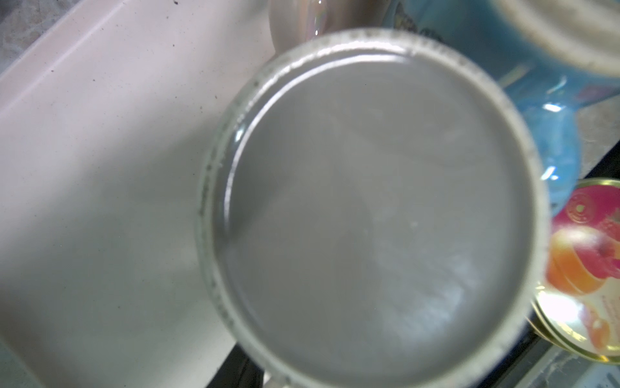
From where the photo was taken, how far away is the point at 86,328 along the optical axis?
0.490 feet

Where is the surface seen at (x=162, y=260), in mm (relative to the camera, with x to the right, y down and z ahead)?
(-100, 40, 153)

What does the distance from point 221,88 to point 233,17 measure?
5.0 centimetres

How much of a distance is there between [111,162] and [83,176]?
0.021 metres

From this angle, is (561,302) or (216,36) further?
(216,36)

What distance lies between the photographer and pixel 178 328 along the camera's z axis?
0.152 m

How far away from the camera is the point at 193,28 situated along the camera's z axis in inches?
6.23

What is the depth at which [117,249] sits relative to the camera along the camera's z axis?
15.2 cm

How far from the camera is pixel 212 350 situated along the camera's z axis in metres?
0.152

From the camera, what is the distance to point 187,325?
0.499 feet

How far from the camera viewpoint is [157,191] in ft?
0.506

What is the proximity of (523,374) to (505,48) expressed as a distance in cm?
21.5

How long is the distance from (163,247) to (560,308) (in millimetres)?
249

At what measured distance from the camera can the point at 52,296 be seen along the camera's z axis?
14.9cm

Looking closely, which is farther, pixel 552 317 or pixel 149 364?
pixel 149 364

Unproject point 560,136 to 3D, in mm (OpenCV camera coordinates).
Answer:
(75, -17, 63)

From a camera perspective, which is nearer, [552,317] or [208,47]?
[552,317]
